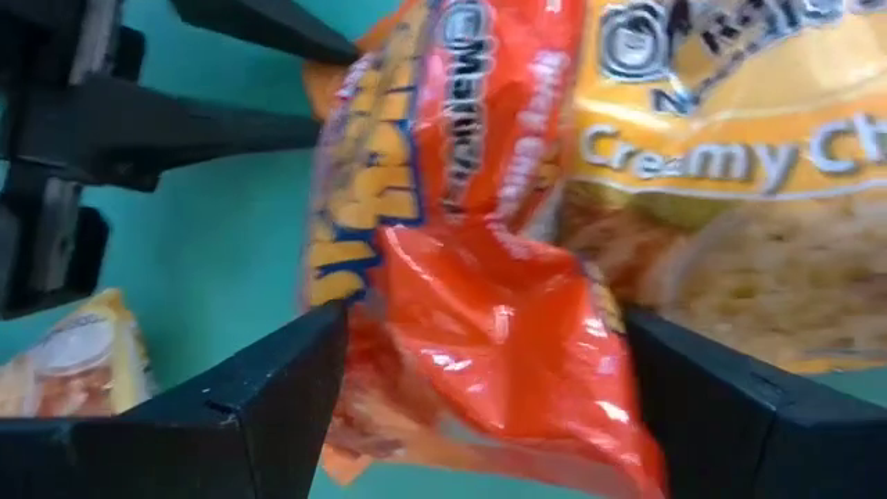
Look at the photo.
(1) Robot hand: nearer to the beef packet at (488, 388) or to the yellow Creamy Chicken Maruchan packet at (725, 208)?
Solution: beef packet
